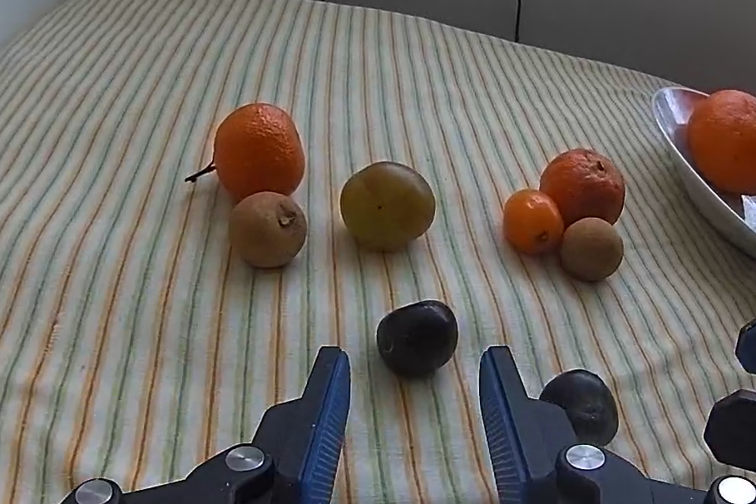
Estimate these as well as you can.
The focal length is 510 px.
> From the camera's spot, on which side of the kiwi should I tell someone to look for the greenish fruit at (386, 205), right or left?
left
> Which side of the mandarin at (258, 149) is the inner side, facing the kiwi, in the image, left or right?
right
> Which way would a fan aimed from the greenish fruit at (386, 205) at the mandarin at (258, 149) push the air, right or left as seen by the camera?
left
